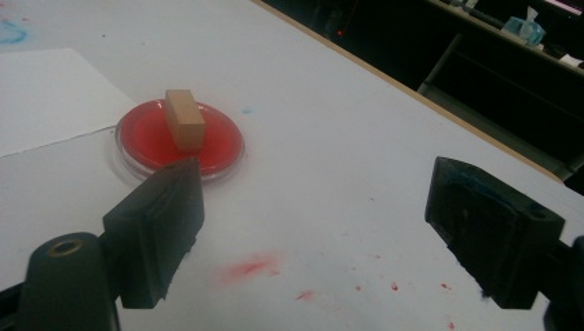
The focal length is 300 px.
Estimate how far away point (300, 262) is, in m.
0.169
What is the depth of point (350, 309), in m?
0.158
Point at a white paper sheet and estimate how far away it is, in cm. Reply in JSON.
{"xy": [61, 102], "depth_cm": 19.8}
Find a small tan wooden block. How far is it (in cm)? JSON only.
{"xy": [185, 120], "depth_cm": 16.7}
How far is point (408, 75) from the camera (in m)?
1.645
